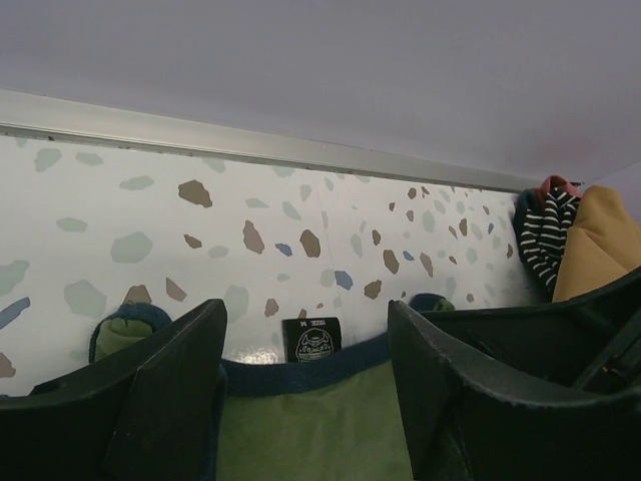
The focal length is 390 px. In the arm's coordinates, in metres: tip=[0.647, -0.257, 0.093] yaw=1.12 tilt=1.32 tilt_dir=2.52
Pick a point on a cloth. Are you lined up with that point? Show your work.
Cloth: at (604, 235)
Spot straight below the gripper: (233, 339)
Offset right in the picture ≈ 0.328 m
Offset up in the picture ≈ 0.117 m
Picture right, in the arm's axes = (cos(yaw), sin(yaw)) = (cos(1.12), sin(1.12)) = (0.436, 0.900)
Picture up, in the arm's axes = (-sin(yaw), cos(yaw)) = (-0.900, 0.436)
Move = offset right * picture right + offset up * picture up = 0.328 * (0.436, 0.900) + 0.117 * (-0.900, 0.436) = (0.038, 0.346) m
New position = tip + move = (0.647, -0.257) + (0.038, 0.346) = (0.685, 0.089) m
Length of the move = sqrt(0.038^2 + 0.346^2) = 0.348 m
Lined up (within 0.02 m)? 0.348 >= 0.02, so no
